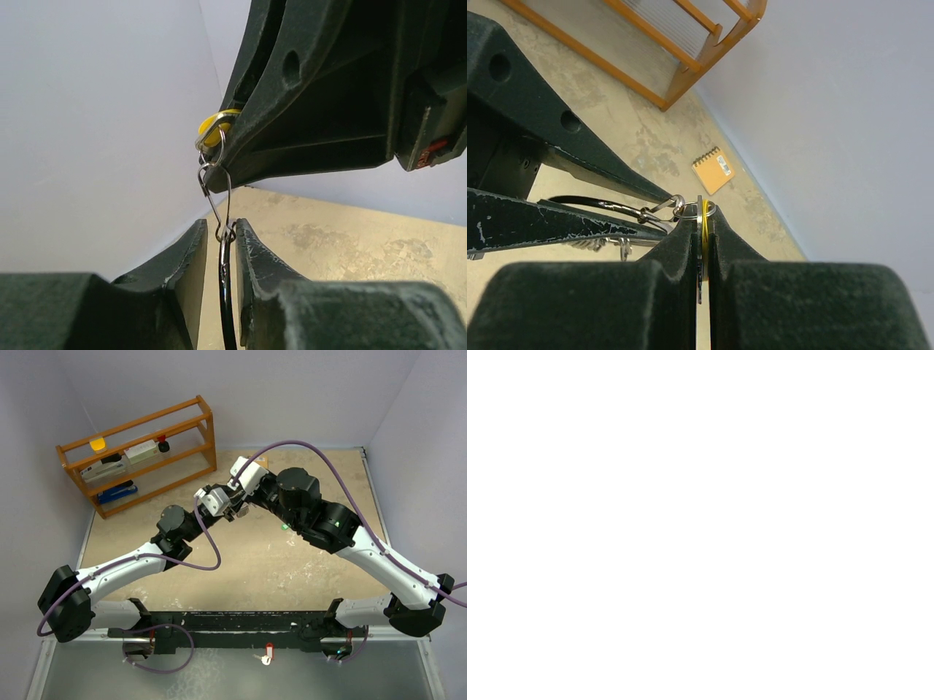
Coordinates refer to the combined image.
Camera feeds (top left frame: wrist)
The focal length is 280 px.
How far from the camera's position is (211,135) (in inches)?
4.40

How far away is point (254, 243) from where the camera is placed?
106 mm

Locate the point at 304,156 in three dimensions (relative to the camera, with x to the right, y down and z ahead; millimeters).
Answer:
(29, -9, 122)

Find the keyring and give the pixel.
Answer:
[216,192]

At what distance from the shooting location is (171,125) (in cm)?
73.0

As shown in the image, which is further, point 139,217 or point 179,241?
point 139,217

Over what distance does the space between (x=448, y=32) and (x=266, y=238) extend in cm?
63.9

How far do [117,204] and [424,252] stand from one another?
0.647 meters

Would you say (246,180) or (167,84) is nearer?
(246,180)

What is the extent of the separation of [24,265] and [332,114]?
0.622m

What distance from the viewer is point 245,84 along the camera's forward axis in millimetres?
100

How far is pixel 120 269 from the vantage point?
66.6 cm

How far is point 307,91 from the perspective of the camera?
0.089 metres

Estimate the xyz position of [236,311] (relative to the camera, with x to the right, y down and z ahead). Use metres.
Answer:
(-0.002, 0.248, 0.522)

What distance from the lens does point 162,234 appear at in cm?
74.7

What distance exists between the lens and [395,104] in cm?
7.8

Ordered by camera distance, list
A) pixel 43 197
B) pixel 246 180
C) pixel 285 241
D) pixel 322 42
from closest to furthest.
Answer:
pixel 322 42
pixel 246 180
pixel 43 197
pixel 285 241

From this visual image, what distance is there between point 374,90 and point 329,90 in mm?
13
